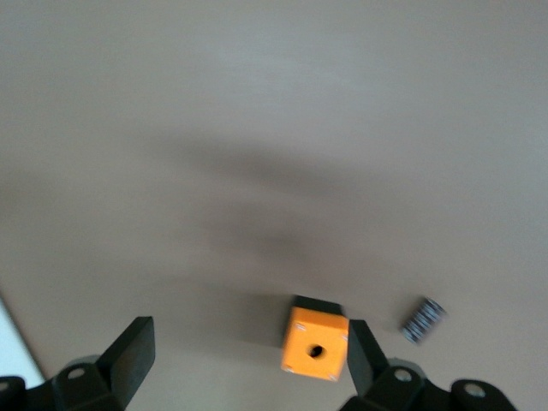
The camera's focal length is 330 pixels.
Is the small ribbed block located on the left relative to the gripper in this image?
No
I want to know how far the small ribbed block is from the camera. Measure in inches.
18.0 inches
